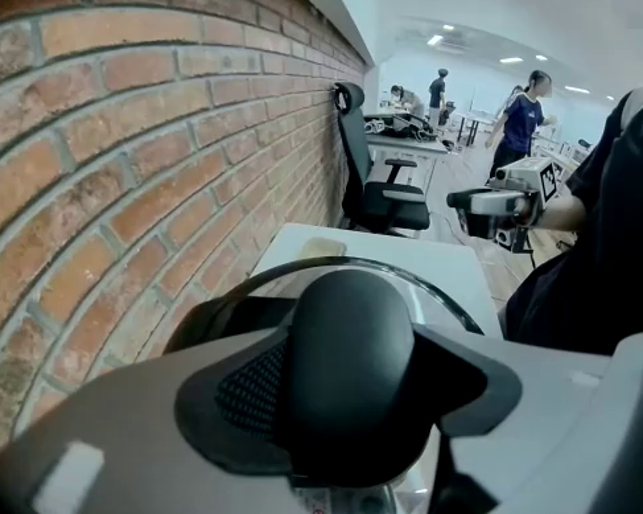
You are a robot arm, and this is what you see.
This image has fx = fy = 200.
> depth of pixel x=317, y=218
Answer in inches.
40.6 inches.
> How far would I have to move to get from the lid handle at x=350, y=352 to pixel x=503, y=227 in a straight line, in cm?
Best guess: 33.6 centimetres.
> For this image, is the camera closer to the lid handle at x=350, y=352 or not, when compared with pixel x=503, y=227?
Yes
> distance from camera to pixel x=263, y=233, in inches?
Maybe 21.4 inches.
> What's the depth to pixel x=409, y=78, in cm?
288.5 centimetres from the camera.
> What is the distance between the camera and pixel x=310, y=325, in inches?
Estimated at 4.1 inches.
